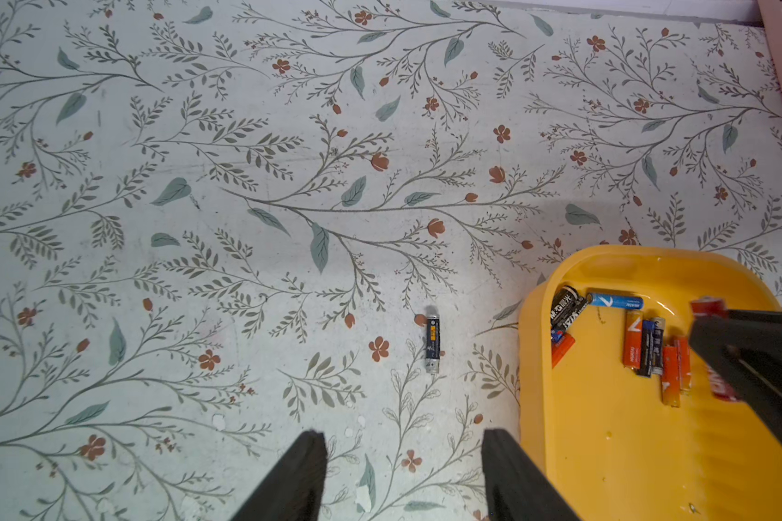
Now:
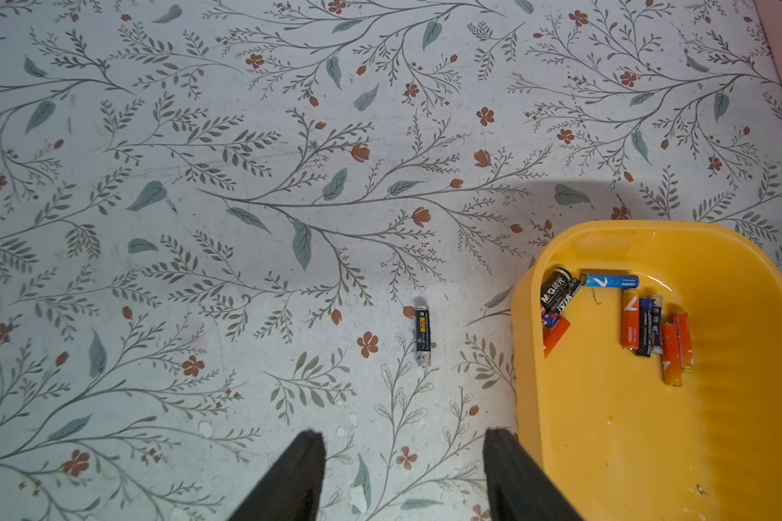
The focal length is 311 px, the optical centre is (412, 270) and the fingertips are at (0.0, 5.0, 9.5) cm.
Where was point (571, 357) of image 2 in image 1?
[575, 373]
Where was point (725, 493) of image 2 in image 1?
[716, 512]
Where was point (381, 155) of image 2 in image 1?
[399, 166]
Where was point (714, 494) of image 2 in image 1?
[705, 513]
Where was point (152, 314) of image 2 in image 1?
[171, 307]
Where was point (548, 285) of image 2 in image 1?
[556, 302]
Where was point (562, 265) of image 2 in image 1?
[570, 284]
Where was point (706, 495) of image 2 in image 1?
[697, 514]
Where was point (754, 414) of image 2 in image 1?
[747, 438]
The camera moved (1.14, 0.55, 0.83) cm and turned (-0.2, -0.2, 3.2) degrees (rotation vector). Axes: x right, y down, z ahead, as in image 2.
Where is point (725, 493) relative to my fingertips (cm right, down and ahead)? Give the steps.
In image 1: (716, 512)
Lens distortion: small
Corrected for the turn = (716, 512) rotated by (0.2, 0.2, -3.2) degrees = (730, 494)
Shift in x = 730 − 725 = 5 px, too small to triangulate
Depth ≈ 20.5 cm
Right of the camera ≈ 20.8 cm
Down from the camera ≈ 13.8 cm
From the fingertips = (right, down, depth) − fingertips = (20.8, 13.8, 20.5) − (0.0, 5.0, 9.5) = (20.8, 8.8, 11.0) cm
Would closing now pinch that exact spot? no
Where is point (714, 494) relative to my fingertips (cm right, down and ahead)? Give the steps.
In image 1: (705, 513)
Lens distortion: small
Corrected for the turn = (705, 513) rotated by (0.2, 0.2, -3.2) degrees = (719, 495)
Shift in x = 719 − 714 = 5 px, too small to triangulate
Depth ≈ 21.4 cm
Right of the camera ≈ 20.9 cm
Down from the camera ≈ 14.5 cm
From the fingertips = (right, down, depth) − fingertips = (20.9, 14.5, 21.4) − (0.0, 5.0, 9.5) = (20.9, 9.5, 11.9) cm
Would closing now pinch that exact spot? no
